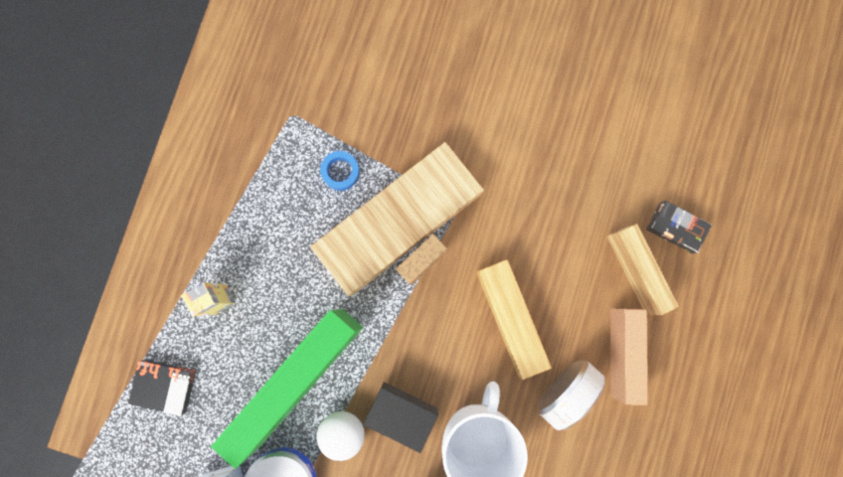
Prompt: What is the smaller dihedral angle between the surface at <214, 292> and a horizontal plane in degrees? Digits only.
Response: 89

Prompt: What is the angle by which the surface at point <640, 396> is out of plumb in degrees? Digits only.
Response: 90

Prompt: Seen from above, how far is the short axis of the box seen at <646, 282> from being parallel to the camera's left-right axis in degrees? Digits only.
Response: 25

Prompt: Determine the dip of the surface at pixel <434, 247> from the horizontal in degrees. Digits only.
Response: 0

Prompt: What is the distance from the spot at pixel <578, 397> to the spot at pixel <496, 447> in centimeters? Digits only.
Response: 14

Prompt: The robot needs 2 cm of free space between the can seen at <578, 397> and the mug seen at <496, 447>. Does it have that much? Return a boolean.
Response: true

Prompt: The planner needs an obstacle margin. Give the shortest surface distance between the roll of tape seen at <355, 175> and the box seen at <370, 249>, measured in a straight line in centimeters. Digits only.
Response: 3

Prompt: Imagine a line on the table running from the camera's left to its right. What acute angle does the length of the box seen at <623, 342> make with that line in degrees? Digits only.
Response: 89

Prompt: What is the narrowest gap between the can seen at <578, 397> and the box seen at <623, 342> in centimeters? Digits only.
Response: 2

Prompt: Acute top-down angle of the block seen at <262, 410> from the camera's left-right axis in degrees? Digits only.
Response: 49

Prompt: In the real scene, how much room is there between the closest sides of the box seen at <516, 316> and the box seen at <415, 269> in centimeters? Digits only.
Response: 5

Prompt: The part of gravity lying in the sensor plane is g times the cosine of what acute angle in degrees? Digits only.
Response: 85

